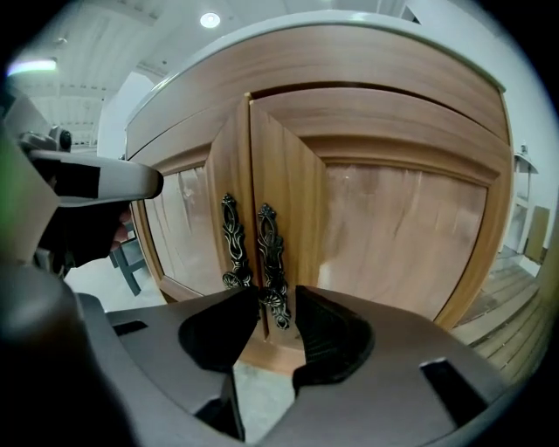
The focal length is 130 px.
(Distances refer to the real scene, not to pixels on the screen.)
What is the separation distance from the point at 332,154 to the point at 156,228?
25.9 centimetres

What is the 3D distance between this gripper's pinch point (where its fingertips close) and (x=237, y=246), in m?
0.043

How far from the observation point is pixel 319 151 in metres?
0.077

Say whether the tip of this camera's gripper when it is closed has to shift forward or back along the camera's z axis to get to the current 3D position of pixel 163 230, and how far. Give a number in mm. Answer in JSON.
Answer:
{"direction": "forward", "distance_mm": 57}

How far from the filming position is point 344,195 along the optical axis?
0.083 m

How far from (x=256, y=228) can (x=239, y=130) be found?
0.077 m

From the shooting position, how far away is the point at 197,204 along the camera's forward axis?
125 millimetres

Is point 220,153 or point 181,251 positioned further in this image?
point 181,251

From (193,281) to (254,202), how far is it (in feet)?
0.547

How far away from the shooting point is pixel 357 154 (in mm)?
71

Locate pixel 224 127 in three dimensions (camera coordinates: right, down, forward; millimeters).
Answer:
(-42, -76, 87)

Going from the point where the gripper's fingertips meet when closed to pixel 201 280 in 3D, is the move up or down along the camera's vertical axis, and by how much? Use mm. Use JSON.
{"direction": "down", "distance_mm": 29}

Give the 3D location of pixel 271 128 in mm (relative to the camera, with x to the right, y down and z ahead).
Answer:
(-5, -66, 82)

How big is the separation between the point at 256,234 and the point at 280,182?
4.5 centimetres

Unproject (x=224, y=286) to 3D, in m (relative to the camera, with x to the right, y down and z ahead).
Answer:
(-0.067, 0.080, 0.147)

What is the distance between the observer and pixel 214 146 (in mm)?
95

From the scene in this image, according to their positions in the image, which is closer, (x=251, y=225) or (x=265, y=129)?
(x=265, y=129)

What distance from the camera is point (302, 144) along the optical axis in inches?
3.13

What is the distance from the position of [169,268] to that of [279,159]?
0.839 ft

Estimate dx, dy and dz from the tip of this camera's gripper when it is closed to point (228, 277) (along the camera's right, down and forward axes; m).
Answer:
(-0.045, 0.005, 0.021)

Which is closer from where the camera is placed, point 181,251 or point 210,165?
point 210,165

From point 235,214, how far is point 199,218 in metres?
0.056

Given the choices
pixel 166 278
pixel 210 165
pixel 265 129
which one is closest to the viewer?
pixel 265 129

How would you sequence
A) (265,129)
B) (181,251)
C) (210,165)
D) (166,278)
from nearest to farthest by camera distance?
1. (265,129)
2. (210,165)
3. (181,251)
4. (166,278)

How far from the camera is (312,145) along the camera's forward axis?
0.078 meters

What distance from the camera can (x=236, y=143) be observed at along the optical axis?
0.292 feet

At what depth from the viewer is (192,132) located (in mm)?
97
